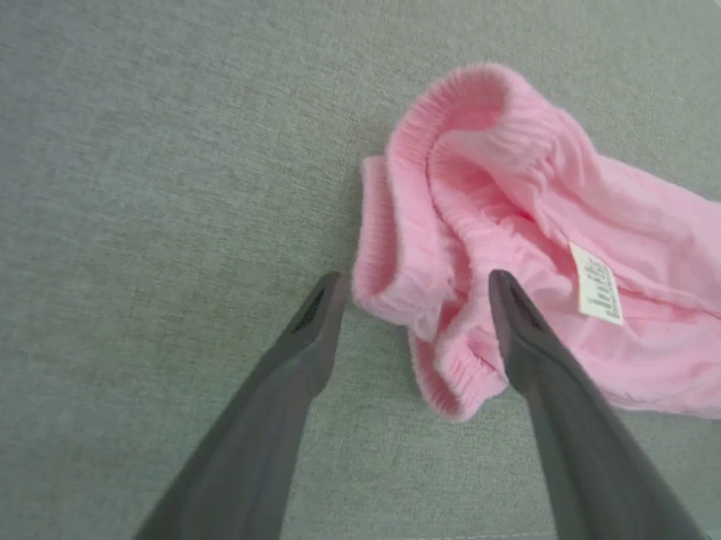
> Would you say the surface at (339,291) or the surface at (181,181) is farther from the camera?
My answer is the surface at (181,181).
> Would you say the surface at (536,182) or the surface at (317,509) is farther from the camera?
My answer is the surface at (317,509).
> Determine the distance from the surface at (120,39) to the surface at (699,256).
~23.5 cm
